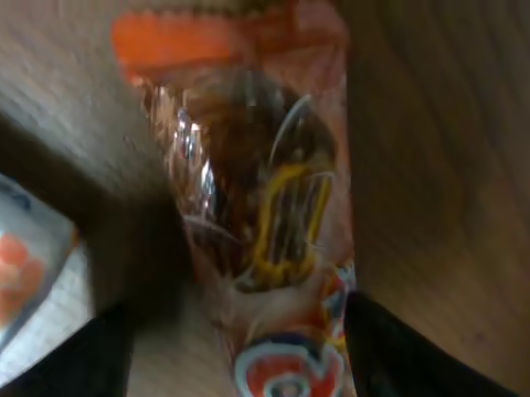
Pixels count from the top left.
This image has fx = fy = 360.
- side shift to align with the orange snack wrapper at pixel 255,210: 6 mm right
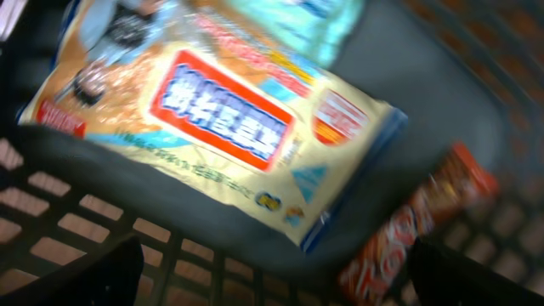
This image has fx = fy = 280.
- side shift to align with the red-and-blue label at pixel 220,135: 33 mm left
